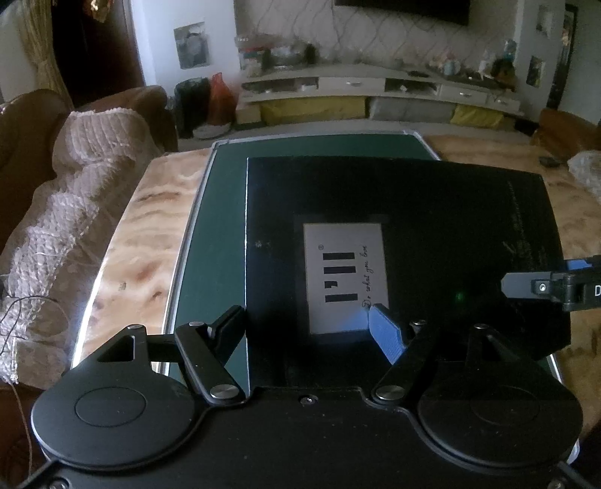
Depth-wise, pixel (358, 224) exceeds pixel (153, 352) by 0.07 metres.
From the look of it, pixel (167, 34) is 1.35 metres from the camera.
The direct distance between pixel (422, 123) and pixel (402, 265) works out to 2.03 metres.
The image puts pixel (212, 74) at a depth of 1.62 metres.
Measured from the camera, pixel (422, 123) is 1.80 metres away.
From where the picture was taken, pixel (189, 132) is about 1.68 metres away.
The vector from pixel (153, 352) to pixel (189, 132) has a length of 1.93 metres.
